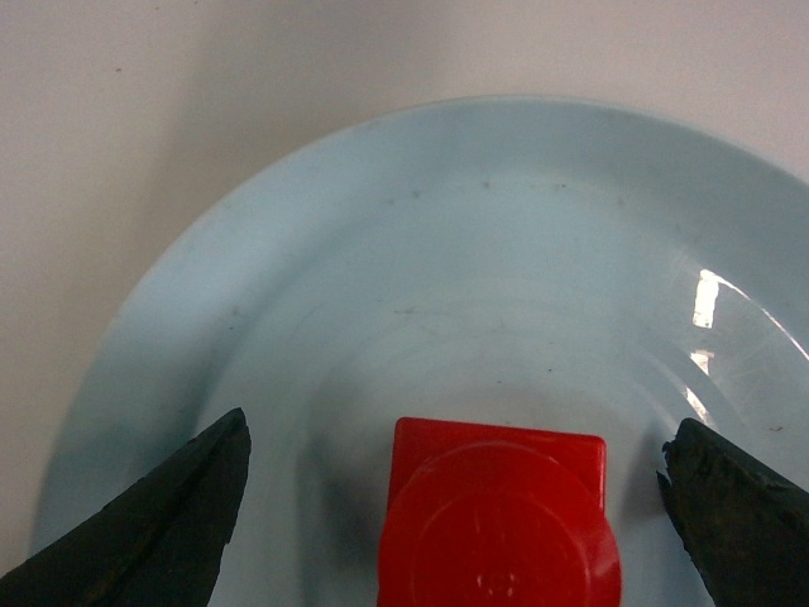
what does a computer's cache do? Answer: It keeps recently or often used data close by so it can be fetched faster.
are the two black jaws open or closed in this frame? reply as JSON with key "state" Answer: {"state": "open"}
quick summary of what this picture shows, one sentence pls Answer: A red block with a rounded front sits on a pale, shiny plate between two black gripper fingers, with a light surface behind.
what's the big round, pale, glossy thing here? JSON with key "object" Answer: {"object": "plate"}
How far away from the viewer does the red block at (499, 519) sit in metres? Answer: 0.069 metres
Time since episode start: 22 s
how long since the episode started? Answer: 22 s
